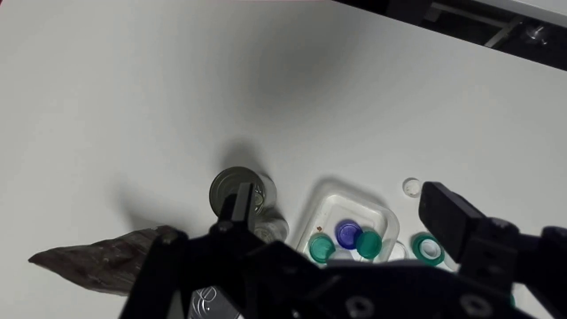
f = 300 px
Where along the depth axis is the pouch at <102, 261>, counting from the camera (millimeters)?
I'd estimate 382mm.
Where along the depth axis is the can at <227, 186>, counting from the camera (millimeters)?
I'd estimate 391mm.
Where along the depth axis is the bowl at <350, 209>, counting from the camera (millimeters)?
I'd estimate 471mm.
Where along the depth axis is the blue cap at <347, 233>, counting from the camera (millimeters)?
I'd estimate 458mm.
